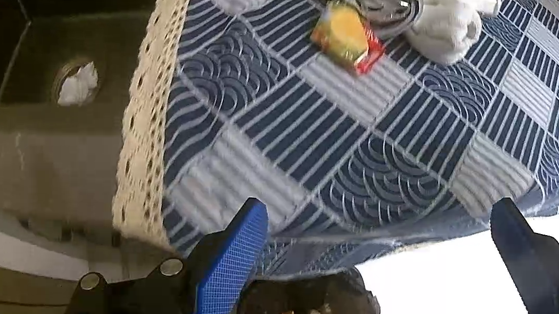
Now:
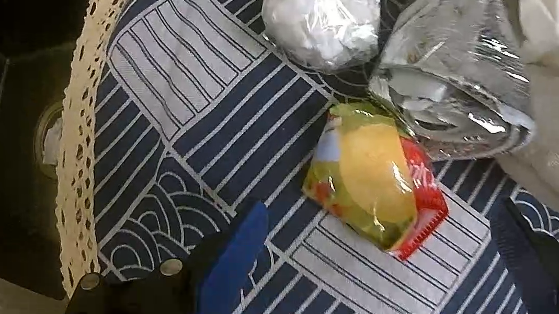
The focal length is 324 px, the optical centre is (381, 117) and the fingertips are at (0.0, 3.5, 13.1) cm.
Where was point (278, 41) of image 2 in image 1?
out of view
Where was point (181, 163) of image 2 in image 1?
[243, 23]
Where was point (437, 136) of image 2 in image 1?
[377, 16]
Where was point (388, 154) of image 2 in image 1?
[353, 21]
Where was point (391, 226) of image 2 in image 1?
[355, 53]
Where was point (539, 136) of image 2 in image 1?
[428, 15]
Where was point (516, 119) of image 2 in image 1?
out of view
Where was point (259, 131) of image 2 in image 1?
[286, 18]
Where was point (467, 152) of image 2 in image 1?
[392, 27]
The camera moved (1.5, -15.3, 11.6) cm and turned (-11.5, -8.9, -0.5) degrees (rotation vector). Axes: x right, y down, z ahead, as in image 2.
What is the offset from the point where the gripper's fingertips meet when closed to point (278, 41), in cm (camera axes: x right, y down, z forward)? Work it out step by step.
Same point in image 1: out of view, so can't triangulate
Depth ~ 13.5 cm
Right of the camera ~ -4.5 cm
Down from the camera ~ -3.4 cm
From the fingertips = (right, down, depth) - fingertips = (-4.5, -3.4, 13.5) - (0.0, 3.5, 13.1) = (-4.5, -6.9, 0.4) cm
Between the fingers? no
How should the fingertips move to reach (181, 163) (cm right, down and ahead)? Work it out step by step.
Same point in image 1: (243, 23)
Lens distortion: too large to triangulate
Depth ~ 13.2 cm
Right of the camera ~ -9.6 cm
Down from the camera ~ 2.2 cm
From the fingertips = (right, down, depth) - fingertips = (-9.6, 2.2, 13.2) - (0.0, 3.5, 13.1) = (-9.6, -1.3, 0.1) cm
Between the fingers? no
